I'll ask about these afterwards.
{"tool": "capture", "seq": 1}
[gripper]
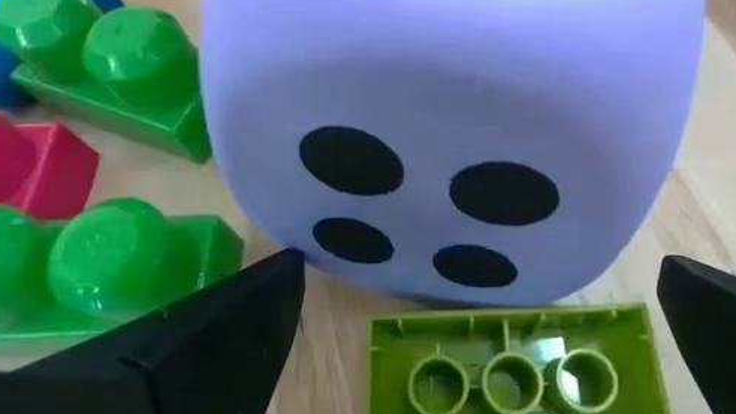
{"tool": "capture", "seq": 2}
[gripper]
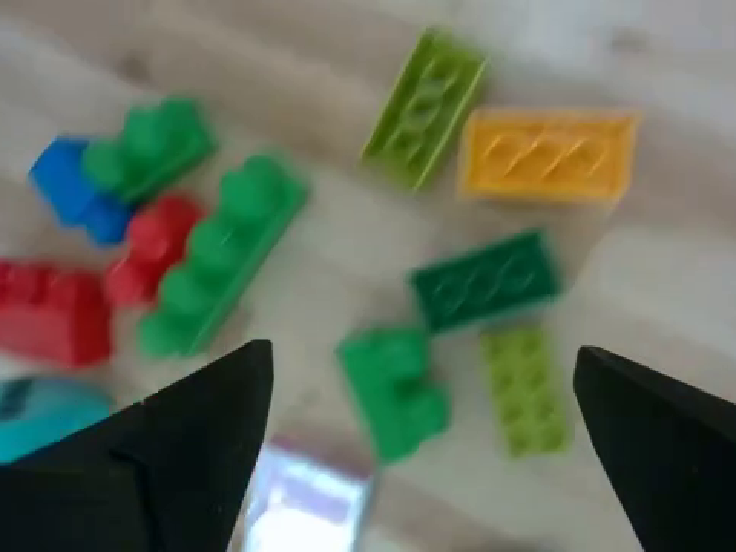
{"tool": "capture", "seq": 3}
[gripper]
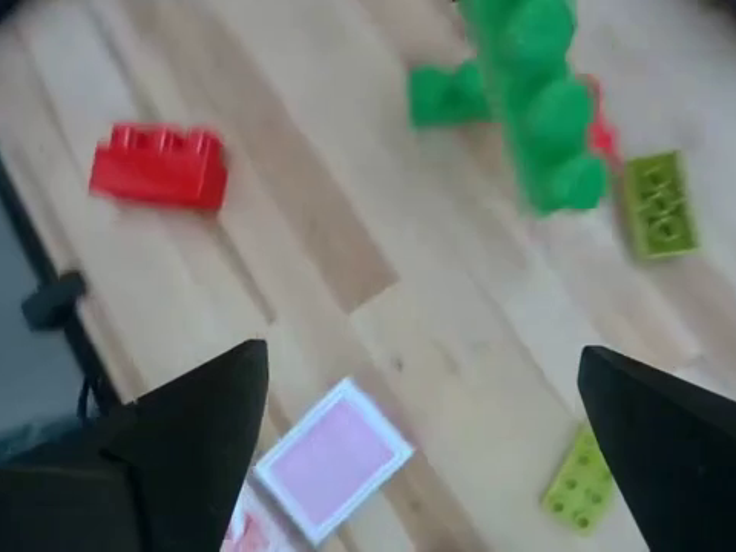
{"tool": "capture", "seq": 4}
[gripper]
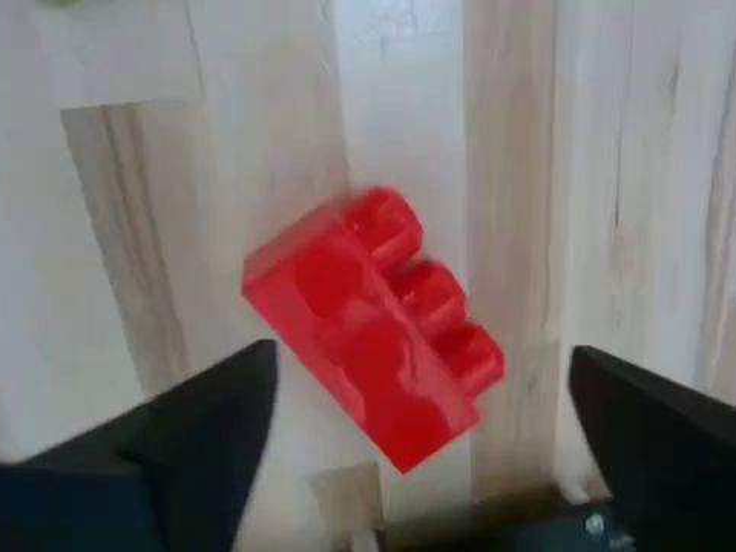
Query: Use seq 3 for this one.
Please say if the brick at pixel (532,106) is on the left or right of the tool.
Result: right
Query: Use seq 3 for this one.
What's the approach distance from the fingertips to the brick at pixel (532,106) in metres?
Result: 0.114
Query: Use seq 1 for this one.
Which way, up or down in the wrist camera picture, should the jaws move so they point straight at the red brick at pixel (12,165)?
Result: up
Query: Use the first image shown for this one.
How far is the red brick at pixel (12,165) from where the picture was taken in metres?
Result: 0.130
